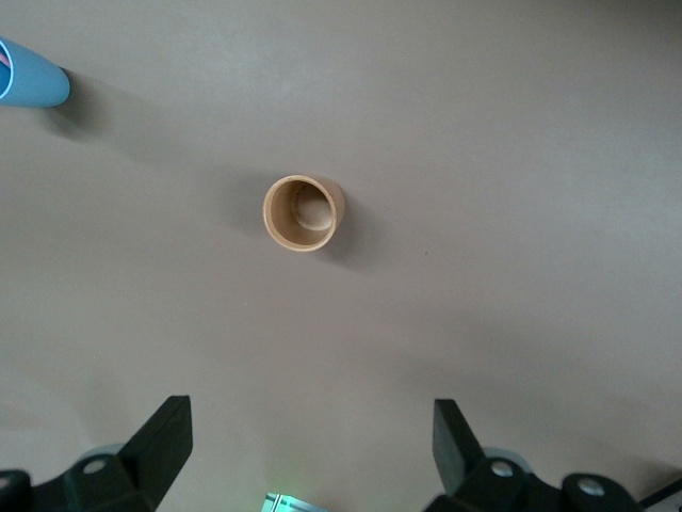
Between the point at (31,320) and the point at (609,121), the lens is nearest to the point at (609,121).
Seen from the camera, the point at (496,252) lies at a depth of twenty-two inches.
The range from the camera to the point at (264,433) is twenty-five inches.
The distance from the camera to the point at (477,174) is twenty-one inches.
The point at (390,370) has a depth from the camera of twenty-four inches.
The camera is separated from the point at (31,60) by nineteen inches.
